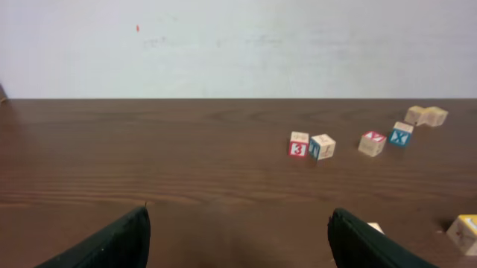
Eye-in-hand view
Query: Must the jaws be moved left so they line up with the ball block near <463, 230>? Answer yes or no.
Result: no
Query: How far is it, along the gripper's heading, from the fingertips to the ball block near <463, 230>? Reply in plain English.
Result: Looking down the gripper's axis, the fingertips are behind the ball block near <463, 230> by 4.7 in.
